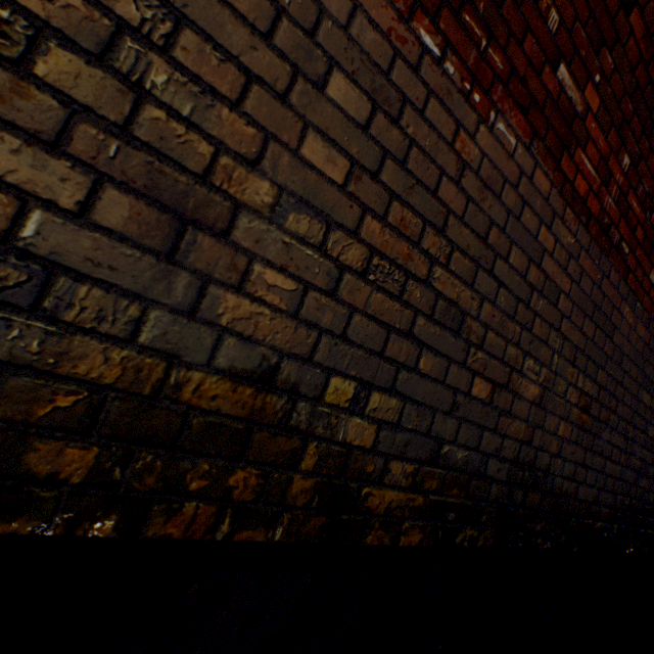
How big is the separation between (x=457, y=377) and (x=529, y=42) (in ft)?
4.34

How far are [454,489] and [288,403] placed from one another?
801 millimetres

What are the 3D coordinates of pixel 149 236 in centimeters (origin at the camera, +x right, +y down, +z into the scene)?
(-35, -18, 65)

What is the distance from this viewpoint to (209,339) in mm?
722

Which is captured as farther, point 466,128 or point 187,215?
point 466,128

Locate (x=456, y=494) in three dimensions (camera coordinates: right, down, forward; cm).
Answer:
(48, 63, 122)

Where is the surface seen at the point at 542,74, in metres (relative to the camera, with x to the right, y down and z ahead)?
(0.87, -1.02, 1.33)

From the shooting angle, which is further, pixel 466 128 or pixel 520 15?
pixel 520 15

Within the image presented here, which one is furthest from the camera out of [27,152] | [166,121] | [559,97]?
[559,97]

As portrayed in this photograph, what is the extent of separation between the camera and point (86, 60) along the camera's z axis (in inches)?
23.0

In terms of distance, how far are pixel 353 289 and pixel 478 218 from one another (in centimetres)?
63

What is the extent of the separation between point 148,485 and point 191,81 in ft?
2.75

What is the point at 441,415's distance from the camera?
3.79ft

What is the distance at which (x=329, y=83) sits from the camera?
84 centimetres

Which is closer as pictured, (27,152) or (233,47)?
(27,152)

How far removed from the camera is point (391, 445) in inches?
40.7

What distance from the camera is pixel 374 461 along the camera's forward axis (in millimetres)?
999

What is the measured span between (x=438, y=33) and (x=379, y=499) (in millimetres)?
1470

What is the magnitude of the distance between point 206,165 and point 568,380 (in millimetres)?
1877

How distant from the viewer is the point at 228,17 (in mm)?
704

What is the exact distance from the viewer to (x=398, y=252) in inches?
39.4

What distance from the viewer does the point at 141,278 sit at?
2.12 feet

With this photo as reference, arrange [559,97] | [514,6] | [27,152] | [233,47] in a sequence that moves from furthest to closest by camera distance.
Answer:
[559,97] → [514,6] → [233,47] → [27,152]
